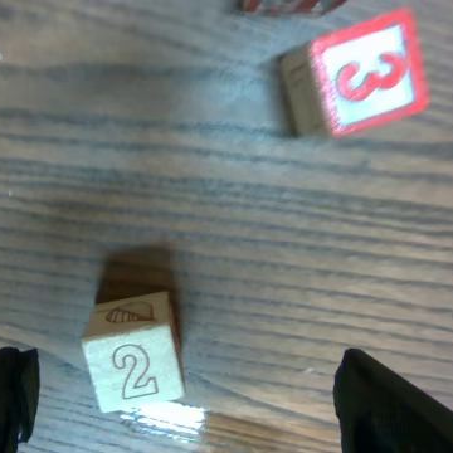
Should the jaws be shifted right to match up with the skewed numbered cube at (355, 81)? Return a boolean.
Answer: True
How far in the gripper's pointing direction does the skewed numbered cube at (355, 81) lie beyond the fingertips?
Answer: 2.2 in
